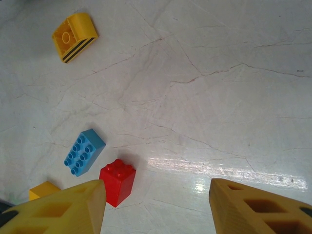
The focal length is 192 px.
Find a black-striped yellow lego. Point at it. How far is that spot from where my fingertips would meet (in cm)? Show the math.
Where the fingertips would meet: pixel (156, 189), depth: about 9.3 cm
Black-striped yellow lego: pixel (74, 36), depth: about 21.8 cm
Forward = object depth - fingertip depth = 21.8 - 9.3 = 12.5 cm
Right of the fingertips: about -9.2 cm
Down from the fingertips: about -12.8 cm
Distance = sqrt(forward^2 + right^2 + down^2) = sqrt(12.5^2 + (-9.2)^2 + (-12.8)^2) = 20.1 cm
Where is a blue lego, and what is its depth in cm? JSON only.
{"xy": [83, 151], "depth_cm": 25.3}
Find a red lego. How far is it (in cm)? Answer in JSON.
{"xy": [117, 181], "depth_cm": 21.6}
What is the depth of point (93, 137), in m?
0.252
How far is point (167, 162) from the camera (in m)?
0.218
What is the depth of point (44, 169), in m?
0.337
